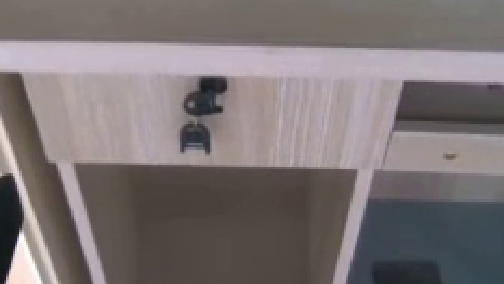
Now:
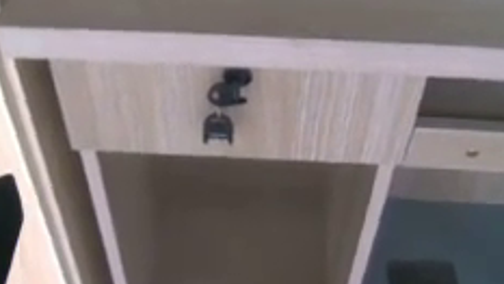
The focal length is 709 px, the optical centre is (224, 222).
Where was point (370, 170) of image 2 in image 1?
[350, 175]
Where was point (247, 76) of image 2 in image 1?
[222, 85]
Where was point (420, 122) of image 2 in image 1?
[398, 126]
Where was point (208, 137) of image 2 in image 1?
[185, 146]
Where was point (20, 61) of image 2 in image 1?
out of view
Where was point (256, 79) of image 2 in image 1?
[231, 87]
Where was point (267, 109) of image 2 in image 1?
[243, 117]
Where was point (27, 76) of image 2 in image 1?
out of view
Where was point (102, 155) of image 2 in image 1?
[79, 166]
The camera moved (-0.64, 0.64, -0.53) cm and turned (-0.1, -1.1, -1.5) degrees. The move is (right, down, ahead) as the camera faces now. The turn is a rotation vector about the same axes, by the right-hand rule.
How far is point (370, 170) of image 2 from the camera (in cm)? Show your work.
In image 1: (350, 175)
Lens distortion: small
With the camera's turn undone = (350, 175) rotated by (0.1, 1.1, 1.5) degrees = (365, 177)
Parallax in y = 177 - 170 = 7 px, too small to triangulate
Depth by eye ≈ 71.9 cm
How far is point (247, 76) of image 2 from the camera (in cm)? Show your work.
In image 1: (222, 85)
Lens distortion: small
With the camera's turn undone = (222, 85) rotated by (0.1, 1.1, 1.5) degrees = (239, 84)
Parallax in x = 239 - 247 = -8 px, too small to triangulate
Depth by eye ≈ 55.9 cm
